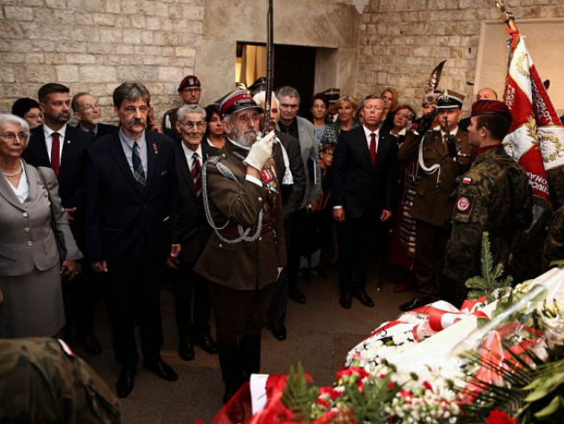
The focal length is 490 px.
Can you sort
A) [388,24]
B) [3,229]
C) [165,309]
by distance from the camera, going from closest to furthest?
[3,229], [165,309], [388,24]

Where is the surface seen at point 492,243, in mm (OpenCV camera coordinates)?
(1456, 218, 3349)

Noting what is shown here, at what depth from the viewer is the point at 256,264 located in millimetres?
2834

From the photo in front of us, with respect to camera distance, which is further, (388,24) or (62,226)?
(388,24)

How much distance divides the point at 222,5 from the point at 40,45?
238 cm

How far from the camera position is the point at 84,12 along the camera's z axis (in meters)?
5.55

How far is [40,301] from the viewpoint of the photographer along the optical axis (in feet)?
9.71

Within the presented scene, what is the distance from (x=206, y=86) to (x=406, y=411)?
6.08 metres

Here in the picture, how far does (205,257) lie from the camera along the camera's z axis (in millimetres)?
2882

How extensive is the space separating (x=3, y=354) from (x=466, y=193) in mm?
2697

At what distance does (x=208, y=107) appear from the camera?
14.9ft

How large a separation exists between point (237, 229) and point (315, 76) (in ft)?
19.8

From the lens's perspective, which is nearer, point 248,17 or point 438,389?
point 438,389

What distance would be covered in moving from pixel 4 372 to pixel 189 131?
103 inches

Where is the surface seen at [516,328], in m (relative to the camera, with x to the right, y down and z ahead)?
(0.65, 0.33, 1.36)

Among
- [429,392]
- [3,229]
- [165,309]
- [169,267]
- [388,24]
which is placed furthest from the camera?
[388,24]

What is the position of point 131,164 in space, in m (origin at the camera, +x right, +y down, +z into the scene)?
(-0.96, -0.31, 3.13)

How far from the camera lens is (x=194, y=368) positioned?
3638 millimetres

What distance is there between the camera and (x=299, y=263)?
5.13 metres

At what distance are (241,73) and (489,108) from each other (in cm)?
668

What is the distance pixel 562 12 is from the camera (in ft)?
19.4

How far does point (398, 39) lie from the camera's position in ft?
24.8

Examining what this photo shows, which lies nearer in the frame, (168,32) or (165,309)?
(165,309)
